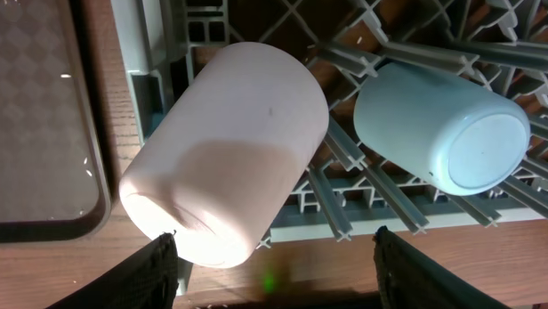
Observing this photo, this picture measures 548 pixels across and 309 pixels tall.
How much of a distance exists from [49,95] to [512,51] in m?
0.315

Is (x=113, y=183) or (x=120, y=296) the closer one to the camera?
(x=120, y=296)

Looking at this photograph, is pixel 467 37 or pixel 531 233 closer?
pixel 467 37

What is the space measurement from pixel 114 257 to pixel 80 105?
158 mm

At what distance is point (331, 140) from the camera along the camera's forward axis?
0.188 metres

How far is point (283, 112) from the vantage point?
117 mm

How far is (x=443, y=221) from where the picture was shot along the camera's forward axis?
282 mm

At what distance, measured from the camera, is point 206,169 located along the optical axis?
101 millimetres

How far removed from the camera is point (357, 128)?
22.4 cm

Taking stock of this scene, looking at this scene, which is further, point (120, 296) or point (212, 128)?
point (212, 128)

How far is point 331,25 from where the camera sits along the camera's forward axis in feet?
0.702

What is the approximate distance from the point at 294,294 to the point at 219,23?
30.6cm

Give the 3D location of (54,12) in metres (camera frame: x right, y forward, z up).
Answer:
(-0.147, 0.189, 0.096)

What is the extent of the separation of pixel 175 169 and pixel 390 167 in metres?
0.222

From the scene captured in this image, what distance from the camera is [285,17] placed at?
0.625ft

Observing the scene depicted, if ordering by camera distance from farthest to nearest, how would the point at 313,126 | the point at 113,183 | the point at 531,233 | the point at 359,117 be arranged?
the point at 531,233 → the point at 113,183 → the point at 359,117 → the point at 313,126

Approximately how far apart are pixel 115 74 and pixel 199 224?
0.166 meters

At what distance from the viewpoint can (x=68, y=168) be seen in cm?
23.9

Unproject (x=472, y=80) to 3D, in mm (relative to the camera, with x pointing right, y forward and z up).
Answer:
(165, 239, 61)

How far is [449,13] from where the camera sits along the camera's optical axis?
21.3cm

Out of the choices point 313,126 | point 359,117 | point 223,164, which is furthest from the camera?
point 359,117

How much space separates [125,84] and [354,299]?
35.3 centimetres

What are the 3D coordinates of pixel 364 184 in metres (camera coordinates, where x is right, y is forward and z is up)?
(0.084, 0.269, -0.028)
